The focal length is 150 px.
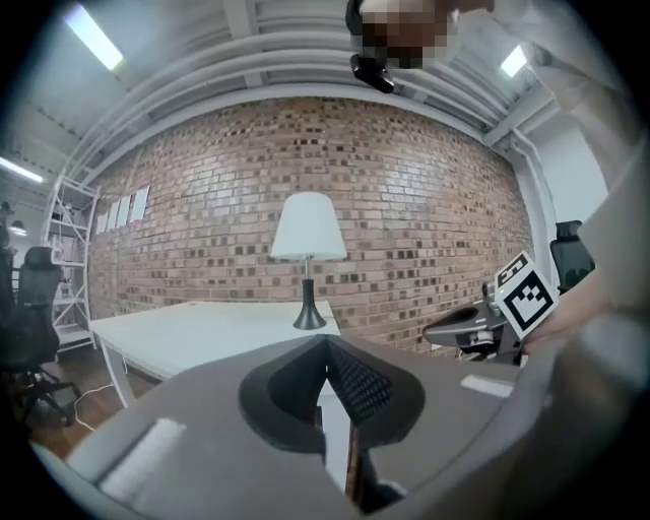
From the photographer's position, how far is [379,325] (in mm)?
825

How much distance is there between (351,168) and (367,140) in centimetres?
30.8

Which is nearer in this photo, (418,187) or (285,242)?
(285,242)

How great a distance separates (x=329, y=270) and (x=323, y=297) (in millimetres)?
148

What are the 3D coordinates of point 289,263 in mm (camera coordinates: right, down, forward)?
(-191, 25, 815)

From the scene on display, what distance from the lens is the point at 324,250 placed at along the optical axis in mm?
348

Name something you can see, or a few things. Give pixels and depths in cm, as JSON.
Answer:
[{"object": "brick wall", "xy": [202, 183], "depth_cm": 81.0}]

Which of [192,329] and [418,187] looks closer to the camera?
[192,329]

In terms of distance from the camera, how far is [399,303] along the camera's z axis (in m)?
0.848

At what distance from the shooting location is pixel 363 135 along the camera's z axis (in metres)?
0.936

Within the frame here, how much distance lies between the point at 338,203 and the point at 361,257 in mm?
341

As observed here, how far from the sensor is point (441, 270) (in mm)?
894

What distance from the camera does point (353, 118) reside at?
95.0 cm

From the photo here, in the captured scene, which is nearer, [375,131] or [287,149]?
[287,149]

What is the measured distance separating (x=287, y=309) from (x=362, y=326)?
0.444 metres

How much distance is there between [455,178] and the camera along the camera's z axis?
0.989 meters

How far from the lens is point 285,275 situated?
0.808m

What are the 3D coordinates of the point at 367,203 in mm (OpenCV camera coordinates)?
(254, -337, 883)
